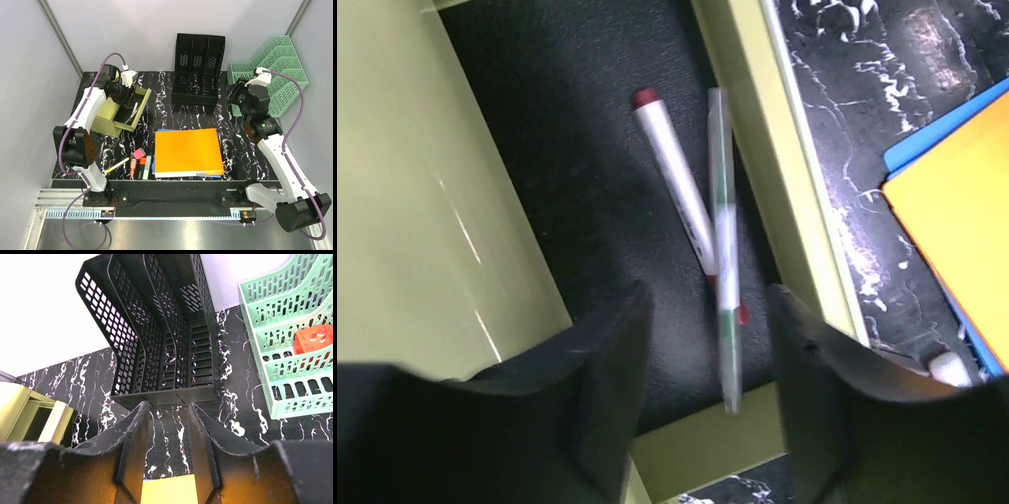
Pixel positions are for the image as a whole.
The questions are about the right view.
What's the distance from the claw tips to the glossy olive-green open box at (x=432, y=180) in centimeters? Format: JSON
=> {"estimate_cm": 8.4}
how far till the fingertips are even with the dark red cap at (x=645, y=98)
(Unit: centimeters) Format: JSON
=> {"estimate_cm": 9.8}
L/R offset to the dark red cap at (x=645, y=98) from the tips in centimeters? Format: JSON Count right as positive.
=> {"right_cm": -3.0}
